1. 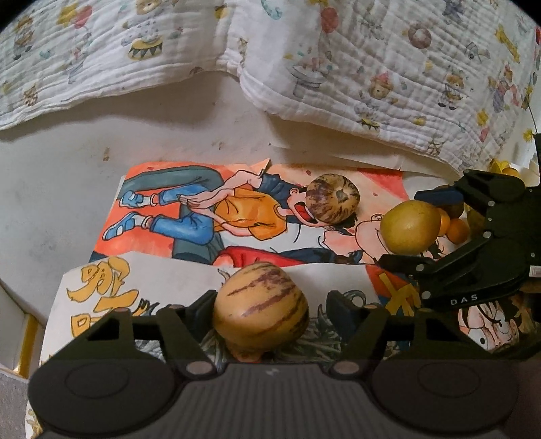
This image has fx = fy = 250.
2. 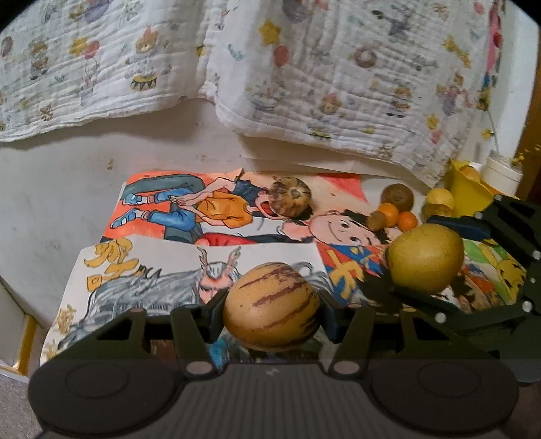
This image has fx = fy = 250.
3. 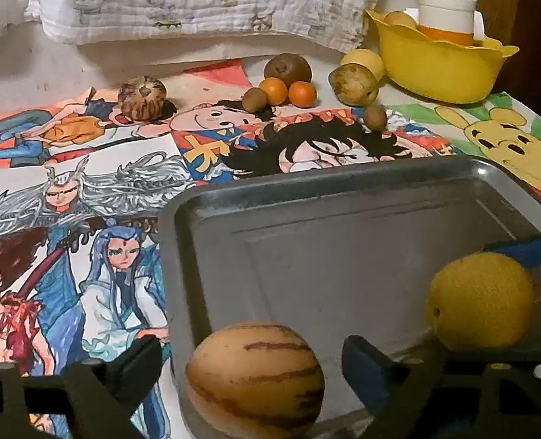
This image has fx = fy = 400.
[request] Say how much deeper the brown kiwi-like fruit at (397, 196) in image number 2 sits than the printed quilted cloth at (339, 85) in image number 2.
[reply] 59 mm
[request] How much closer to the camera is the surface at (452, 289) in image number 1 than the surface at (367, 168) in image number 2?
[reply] 254 mm
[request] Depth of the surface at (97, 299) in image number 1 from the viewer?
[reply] 133 mm
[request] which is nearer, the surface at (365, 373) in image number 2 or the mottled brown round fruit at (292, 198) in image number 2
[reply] The surface at (365, 373) in image number 2
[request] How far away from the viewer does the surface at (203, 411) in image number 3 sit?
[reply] 117 mm
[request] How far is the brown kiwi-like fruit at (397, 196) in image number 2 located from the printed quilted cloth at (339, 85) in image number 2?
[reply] 183 mm
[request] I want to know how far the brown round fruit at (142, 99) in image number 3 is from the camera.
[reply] 392 mm
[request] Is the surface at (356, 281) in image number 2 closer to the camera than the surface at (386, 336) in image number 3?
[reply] No
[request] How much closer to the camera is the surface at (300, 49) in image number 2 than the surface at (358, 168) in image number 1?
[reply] 91 mm
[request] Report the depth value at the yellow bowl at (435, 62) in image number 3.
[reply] 444 mm
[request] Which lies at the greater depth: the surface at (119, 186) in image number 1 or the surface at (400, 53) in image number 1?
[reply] The surface at (119, 186) in image number 1
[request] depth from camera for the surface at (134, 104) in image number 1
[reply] 222 mm
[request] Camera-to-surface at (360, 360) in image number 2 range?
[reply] 65 mm
